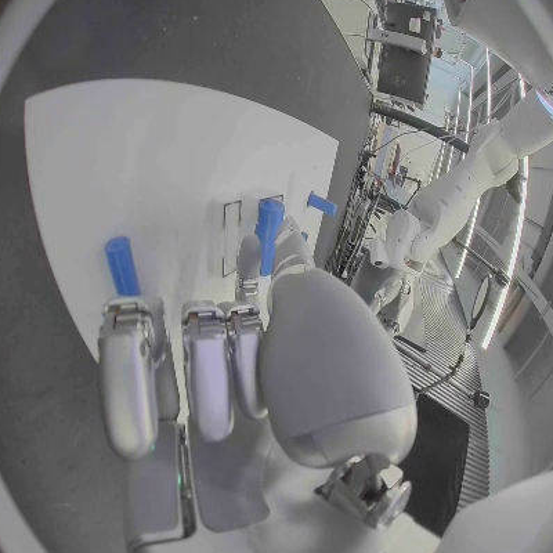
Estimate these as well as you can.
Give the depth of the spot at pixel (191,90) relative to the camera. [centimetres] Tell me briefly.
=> The camera is 8.6 centimetres from the spot at pixel (191,90).
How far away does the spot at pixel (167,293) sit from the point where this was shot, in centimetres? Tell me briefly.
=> Around 12.6 centimetres.
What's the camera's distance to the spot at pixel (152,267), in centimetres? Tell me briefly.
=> Maybe 10.9 centimetres.
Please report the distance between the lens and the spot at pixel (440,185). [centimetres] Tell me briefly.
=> Around 29.9 centimetres.
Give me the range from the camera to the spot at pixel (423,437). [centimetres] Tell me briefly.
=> The depth is 73.9 centimetres.
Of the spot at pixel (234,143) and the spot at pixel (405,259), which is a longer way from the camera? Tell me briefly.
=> The spot at pixel (405,259) is the farther one.
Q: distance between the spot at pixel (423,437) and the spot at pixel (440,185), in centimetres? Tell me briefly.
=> I'd say 115.9 centimetres.
